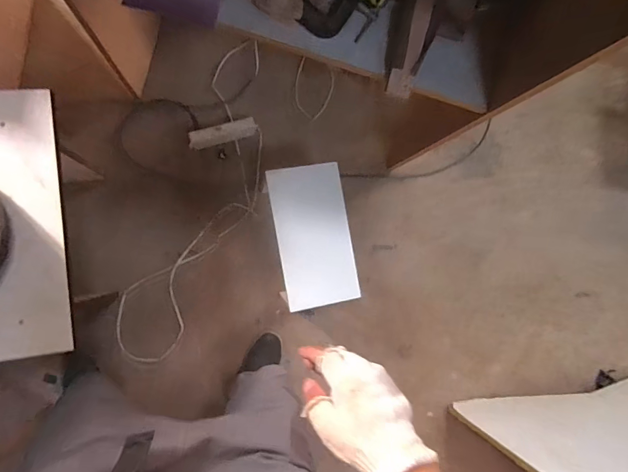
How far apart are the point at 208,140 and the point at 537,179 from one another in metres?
1.096

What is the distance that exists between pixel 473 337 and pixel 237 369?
0.762m

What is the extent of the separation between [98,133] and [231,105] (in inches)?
14.93

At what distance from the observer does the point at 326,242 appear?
0.923 m

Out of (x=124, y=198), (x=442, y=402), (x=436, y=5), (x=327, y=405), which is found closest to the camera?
(x=327, y=405)

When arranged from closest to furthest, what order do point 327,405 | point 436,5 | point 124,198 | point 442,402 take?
point 327,405 → point 436,5 → point 124,198 → point 442,402

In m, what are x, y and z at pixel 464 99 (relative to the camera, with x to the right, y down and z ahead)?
(0.301, -0.272, 0.744)

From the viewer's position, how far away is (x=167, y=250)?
111.2 cm

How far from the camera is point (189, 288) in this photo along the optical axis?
1078 millimetres

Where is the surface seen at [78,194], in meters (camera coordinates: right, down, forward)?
(-0.655, -0.115, 1.037)

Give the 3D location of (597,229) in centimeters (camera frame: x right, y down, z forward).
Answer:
(97.9, -2.1, 128.5)

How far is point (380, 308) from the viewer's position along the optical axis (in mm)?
1210

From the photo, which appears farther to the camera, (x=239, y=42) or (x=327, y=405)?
(x=239, y=42)

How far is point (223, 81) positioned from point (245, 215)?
1.323ft

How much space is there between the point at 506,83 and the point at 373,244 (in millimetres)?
624

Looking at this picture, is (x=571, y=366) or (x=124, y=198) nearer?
(x=124, y=198)

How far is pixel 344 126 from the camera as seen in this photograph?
3.817 ft

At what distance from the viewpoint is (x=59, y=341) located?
63.6cm

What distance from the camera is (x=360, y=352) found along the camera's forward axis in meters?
1.204

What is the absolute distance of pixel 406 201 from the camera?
120.3 centimetres

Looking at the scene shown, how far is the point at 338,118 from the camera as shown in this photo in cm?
115.6

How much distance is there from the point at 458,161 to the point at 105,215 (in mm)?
1079
